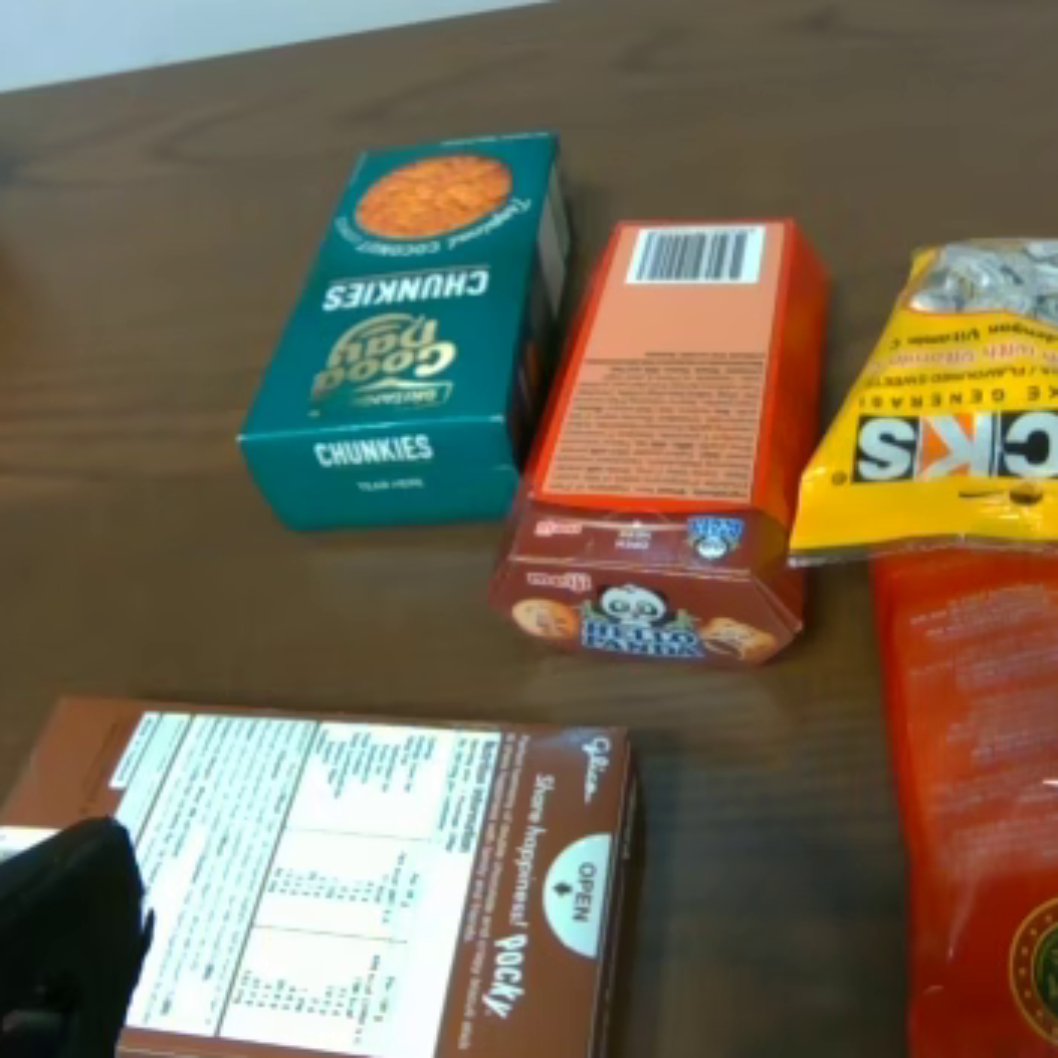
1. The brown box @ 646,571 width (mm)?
70 mm.
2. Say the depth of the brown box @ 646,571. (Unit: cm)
23.2 cm.
